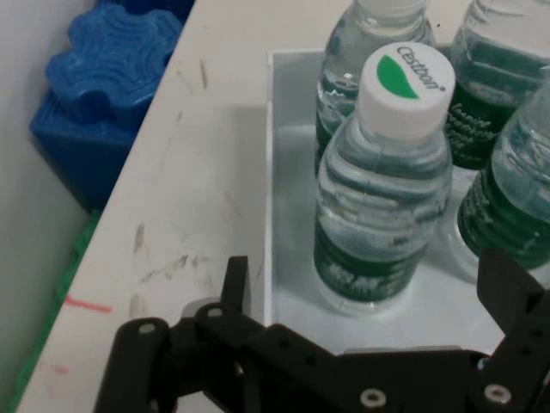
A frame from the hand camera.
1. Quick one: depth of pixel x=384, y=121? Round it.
around 19 cm
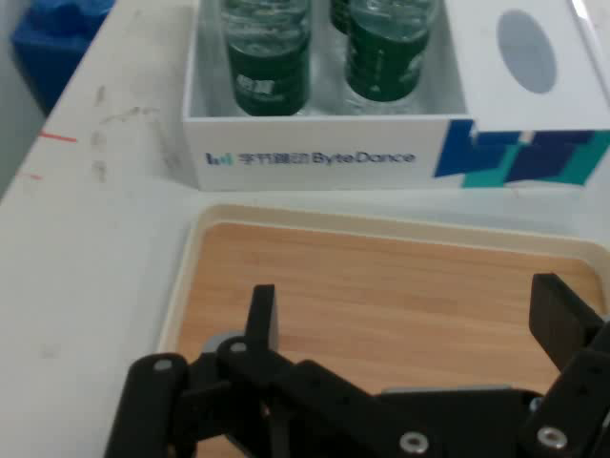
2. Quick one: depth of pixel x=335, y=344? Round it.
around 38 cm
